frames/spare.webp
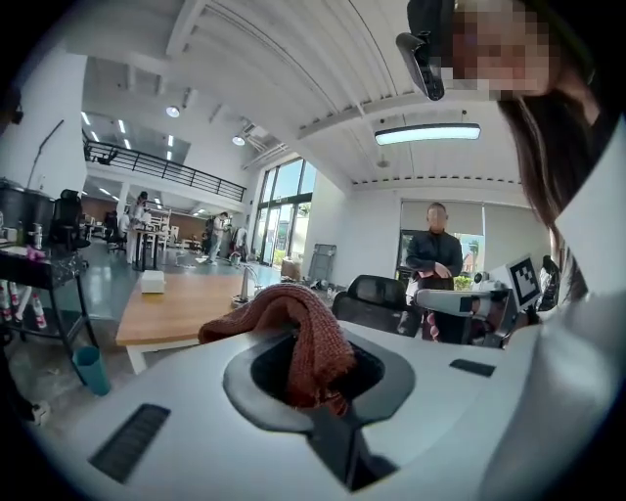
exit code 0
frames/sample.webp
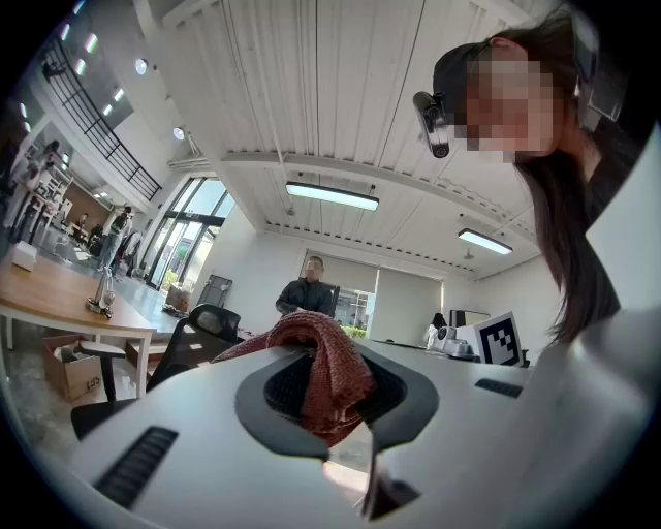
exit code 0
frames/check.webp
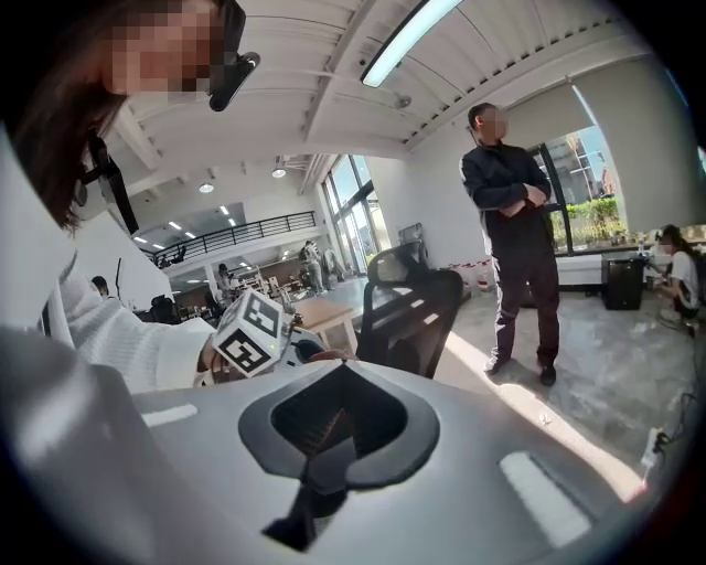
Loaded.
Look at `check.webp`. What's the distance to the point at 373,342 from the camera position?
2.4 feet from the camera.
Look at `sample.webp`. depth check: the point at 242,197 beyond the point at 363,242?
no
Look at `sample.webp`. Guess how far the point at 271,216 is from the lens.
Maybe 10.9 feet.
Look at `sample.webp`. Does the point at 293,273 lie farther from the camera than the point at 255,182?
yes
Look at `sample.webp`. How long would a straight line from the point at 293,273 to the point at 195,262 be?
Estimated: 10.1 feet.
